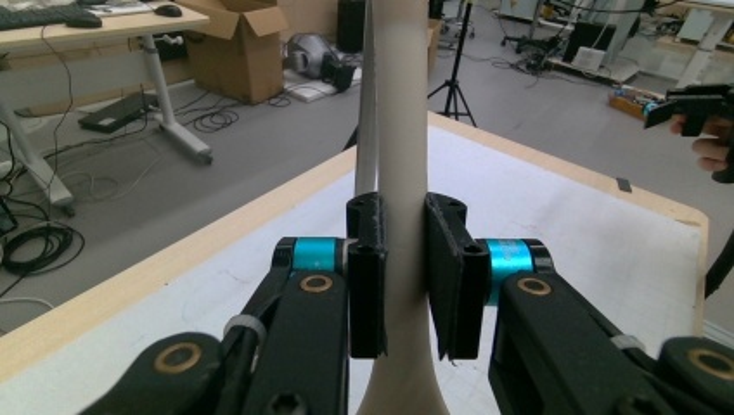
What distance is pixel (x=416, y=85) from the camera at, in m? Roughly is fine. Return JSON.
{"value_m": 0.10}
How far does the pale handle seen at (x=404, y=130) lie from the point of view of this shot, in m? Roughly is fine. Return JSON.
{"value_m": 0.10}
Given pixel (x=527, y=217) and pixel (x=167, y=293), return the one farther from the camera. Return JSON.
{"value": "pixel (x=527, y=217)"}
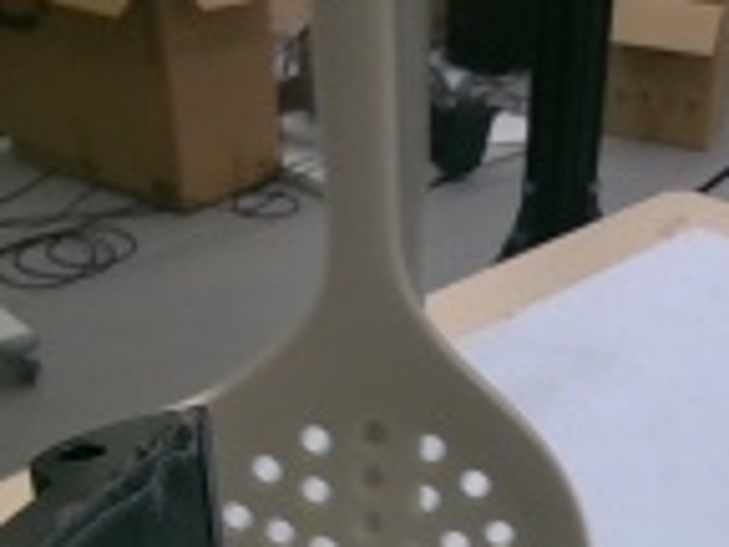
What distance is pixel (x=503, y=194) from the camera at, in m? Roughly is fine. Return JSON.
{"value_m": 2.53}
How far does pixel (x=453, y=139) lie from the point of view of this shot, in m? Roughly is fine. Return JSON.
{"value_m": 2.58}
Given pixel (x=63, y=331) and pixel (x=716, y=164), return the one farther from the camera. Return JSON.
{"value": "pixel (x=716, y=164)"}
